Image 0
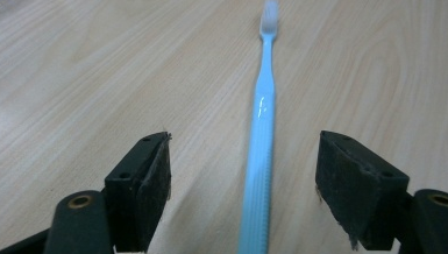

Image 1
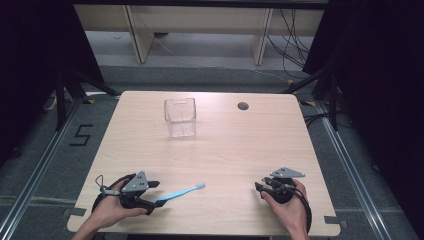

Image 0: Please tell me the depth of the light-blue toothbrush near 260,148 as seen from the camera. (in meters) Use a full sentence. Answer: By my estimate, the light-blue toothbrush near 260,148 is 0.135 m from the camera.
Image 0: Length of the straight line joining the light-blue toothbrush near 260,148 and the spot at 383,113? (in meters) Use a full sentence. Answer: As the crow flies, the light-blue toothbrush near 260,148 to the spot at 383,113 is 0.084 m.
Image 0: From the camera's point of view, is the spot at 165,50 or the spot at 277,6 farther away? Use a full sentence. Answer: From the camera's viewpoint, the farther of the spot at 277,6 and the spot at 165,50 is the spot at 277,6.
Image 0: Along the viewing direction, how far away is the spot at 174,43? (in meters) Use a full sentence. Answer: The range from the camera to the spot at 174,43 is 0.183 m.
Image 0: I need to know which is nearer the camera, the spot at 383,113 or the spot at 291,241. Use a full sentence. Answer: Depth-wise, of the spot at 383,113 and the spot at 291,241, the nearer is the spot at 291,241.
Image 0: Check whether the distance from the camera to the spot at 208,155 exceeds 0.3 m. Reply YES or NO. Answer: NO
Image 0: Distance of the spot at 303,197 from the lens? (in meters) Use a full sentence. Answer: Seen from the camera, the spot at 303,197 lies at a depth of 0.125 m.
